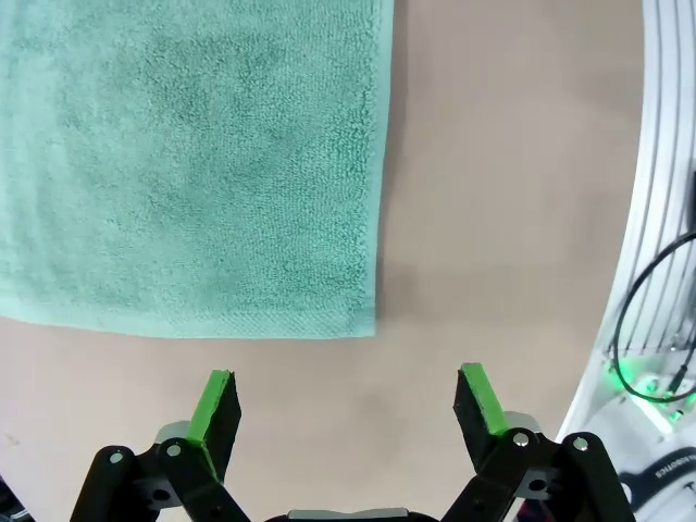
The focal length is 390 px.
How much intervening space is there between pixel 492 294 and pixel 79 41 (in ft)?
0.842

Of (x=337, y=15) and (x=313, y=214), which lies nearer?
(x=337, y=15)

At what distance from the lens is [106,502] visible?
6.9cm

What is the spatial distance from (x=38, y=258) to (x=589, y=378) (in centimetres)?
52.9

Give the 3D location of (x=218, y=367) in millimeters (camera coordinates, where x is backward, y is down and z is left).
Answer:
(-218, 58, 75)

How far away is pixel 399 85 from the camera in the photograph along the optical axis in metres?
0.159

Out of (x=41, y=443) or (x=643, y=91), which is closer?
(x=643, y=91)

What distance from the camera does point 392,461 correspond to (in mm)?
246

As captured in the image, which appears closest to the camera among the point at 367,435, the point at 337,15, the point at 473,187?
the point at 337,15

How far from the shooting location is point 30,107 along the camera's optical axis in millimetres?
159

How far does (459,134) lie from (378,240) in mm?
63

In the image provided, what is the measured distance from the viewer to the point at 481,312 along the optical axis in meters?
0.200

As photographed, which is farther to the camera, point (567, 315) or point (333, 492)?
point (333, 492)

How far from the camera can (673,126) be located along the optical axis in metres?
0.278

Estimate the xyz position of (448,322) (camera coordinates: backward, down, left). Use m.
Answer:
(-0.203, 0.028, -0.054)

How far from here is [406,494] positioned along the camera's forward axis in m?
0.261

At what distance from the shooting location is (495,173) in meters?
0.173

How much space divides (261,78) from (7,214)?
18.8 cm

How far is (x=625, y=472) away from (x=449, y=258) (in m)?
0.362

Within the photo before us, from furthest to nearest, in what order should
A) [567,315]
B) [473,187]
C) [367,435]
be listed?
[367,435] → [567,315] → [473,187]

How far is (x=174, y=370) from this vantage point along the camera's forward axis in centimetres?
22.2

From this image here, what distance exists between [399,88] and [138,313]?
18.4cm

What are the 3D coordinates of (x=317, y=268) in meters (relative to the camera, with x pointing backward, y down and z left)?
(-0.193, 0.000, 0.014)
